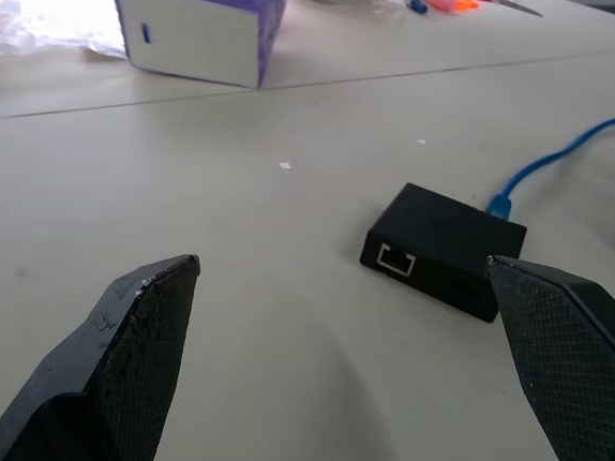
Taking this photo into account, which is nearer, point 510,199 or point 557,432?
point 557,432

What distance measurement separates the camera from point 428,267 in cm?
15.7

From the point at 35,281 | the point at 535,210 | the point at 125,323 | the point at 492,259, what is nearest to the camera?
the point at 125,323

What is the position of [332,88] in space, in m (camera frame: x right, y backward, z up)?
(0.018, -0.299, 0.100)

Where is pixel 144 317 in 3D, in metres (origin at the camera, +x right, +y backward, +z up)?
(-0.028, -0.071, -0.015)

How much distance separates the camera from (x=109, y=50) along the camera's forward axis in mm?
281

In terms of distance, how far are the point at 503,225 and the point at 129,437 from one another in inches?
6.18

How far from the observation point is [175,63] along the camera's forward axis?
0.265m

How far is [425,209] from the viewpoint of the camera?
6.91 inches

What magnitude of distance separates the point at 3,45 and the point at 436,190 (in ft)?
0.898

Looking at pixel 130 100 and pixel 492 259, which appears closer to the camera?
pixel 492 259

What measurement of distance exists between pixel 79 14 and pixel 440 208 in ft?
0.914

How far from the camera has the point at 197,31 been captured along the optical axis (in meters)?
0.250

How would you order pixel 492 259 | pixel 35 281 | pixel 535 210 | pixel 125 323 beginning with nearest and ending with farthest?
pixel 125 323, pixel 492 259, pixel 35 281, pixel 535 210

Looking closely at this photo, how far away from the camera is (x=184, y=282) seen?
0.090 m

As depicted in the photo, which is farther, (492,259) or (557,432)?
(492,259)

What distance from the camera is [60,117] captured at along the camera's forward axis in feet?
0.728

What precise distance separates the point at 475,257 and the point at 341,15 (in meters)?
0.380

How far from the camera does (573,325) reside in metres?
0.069

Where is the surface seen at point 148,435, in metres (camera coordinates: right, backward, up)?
(-0.027, -0.070, -0.034)

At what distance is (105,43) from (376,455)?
294mm

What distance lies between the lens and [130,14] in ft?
0.808

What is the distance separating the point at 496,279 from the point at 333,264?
0.077 meters
